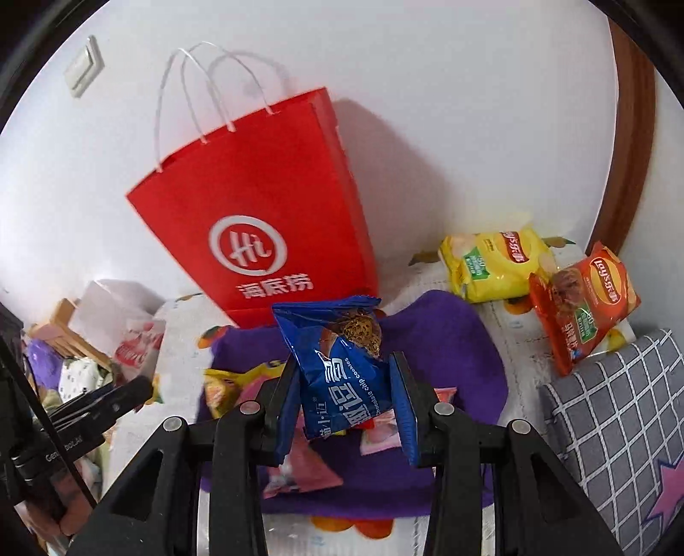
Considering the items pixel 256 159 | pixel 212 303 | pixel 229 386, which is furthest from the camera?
pixel 212 303

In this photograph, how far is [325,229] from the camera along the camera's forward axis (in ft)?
0.806

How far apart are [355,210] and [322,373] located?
0.219 metres

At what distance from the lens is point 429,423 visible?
7.2cm

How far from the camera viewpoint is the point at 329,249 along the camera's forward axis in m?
0.264

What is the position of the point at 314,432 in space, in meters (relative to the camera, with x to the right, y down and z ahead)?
(-0.014, 0.063, 0.105)

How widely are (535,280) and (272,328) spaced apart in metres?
0.341

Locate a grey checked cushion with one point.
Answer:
[620,419]

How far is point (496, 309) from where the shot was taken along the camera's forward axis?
30.8 centimetres

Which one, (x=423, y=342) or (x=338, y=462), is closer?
(x=338, y=462)

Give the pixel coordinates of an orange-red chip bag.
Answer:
(586, 304)

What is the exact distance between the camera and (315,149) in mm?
185

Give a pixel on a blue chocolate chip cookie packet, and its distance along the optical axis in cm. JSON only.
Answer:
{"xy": [342, 377], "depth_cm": 10.5}

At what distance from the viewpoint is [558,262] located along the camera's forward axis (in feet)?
1.053

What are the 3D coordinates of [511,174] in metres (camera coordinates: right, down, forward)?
(0.237, -0.168, 0.299)

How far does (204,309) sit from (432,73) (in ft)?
1.729

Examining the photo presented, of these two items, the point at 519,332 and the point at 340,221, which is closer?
the point at 340,221

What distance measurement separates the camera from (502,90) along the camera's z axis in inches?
8.25

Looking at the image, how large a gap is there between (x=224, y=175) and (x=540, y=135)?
397 mm

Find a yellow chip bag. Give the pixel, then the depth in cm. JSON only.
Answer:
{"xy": [492, 265], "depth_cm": 29.7}

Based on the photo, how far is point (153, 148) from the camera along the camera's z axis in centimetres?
26.0
